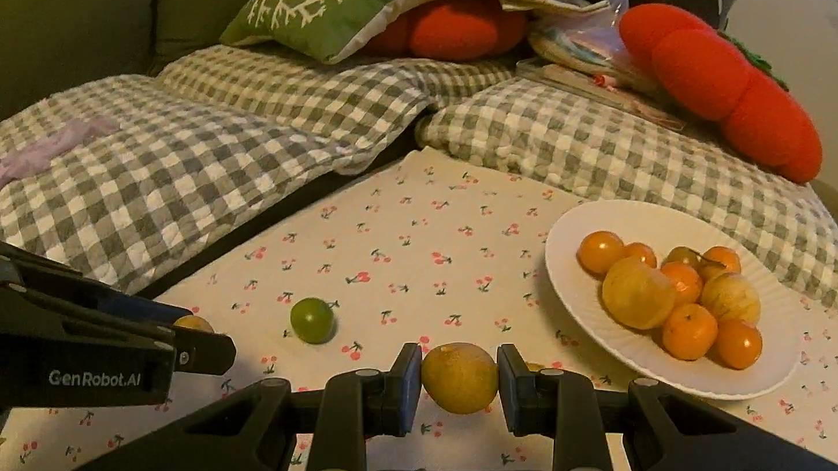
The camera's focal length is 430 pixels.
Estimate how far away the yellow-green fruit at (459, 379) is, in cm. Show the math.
True span ≈ 2.3 cm
Endpoints: (459, 342), (459, 414)
Apparent span = 414 - 342 = 72 px
Distance = focal length · true span / apparent span = 430 · 2.3 / 72 = 13.7 cm
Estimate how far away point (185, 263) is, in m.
0.290
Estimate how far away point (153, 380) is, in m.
0.102
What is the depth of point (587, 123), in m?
0.442
